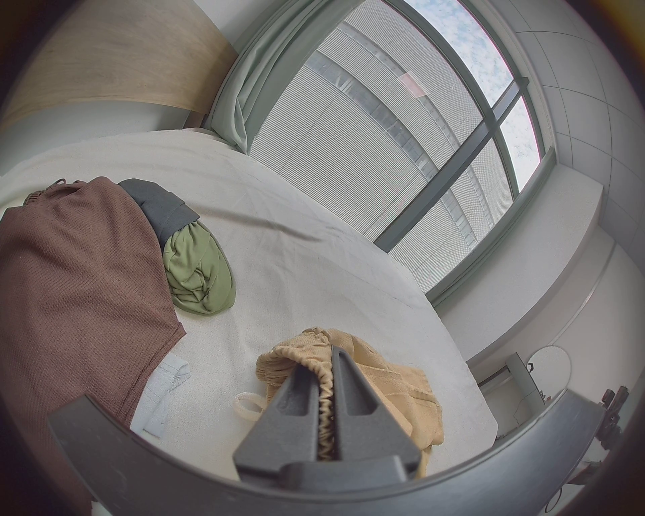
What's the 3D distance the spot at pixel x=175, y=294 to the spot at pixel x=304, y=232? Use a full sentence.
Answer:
The real-world distance between the spot at pixel x=175, y=294 and the spot at pixel x=304, y=232 is approximately 44.4 cm.
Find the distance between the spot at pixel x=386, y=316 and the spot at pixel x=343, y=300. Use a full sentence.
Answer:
The distance from the spot at pixel x=386, y=316 to the spot at pixel x=343, y=300 is 19.5 cm.
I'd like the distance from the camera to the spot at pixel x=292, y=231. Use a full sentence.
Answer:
Relative to the camera, the spot at pixel x=292, y=231 sits at a depth of 51.9 cm.
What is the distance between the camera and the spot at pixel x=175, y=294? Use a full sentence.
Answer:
In this image, the depth of the spot at pixel x=175, y=294 is roughly 17.4 cm.
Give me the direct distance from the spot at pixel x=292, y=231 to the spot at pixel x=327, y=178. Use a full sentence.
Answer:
Going straight from the spot at pixel x=292, y=231 to the spot at pixel x=327, y=178 covers 77.6 cm.
